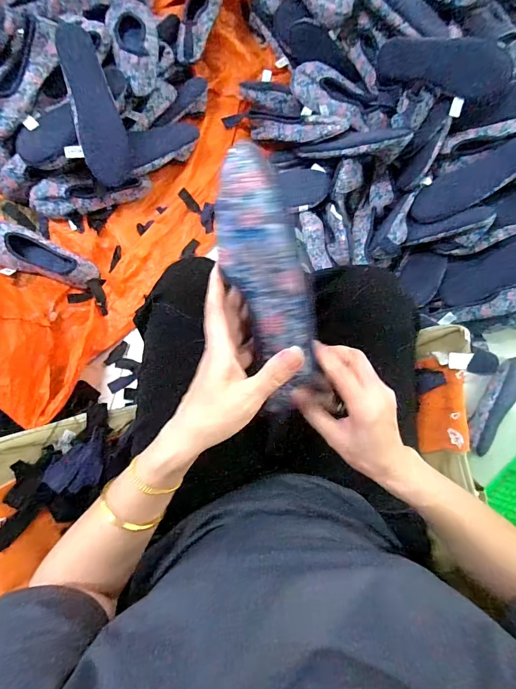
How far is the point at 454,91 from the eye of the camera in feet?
2.657

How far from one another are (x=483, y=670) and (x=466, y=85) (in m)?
1.019

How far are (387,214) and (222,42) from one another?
652mm

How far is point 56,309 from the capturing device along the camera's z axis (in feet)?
2.664

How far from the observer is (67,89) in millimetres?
722

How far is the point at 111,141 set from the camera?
2.500ft

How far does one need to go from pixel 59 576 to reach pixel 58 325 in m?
0.601

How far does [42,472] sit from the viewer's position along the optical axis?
0.432m

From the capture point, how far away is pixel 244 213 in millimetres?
260

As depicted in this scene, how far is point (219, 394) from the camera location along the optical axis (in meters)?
0.287

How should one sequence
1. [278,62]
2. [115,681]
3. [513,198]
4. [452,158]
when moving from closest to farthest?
[115,681]
[513,198]
[452,158]
[278,62]

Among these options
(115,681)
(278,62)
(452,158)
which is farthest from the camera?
(278,62)

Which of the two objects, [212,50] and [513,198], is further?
[212,50]

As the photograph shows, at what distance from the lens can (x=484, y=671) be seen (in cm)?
20.9

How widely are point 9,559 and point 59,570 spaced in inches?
6.14

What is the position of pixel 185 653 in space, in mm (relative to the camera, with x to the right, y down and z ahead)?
(-43, 183, 218)

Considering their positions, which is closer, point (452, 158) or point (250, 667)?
point (250, 667)

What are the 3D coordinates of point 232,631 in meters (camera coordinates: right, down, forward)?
(-0.016, 0.180, 0.231)

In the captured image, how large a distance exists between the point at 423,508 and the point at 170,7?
1.334 m

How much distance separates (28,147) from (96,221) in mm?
185

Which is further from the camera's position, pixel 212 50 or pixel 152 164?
pixel 212 50

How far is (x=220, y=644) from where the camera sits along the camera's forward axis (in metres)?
0.222

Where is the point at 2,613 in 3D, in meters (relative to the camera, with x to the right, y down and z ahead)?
(-0.180, 0.189, 0.259)
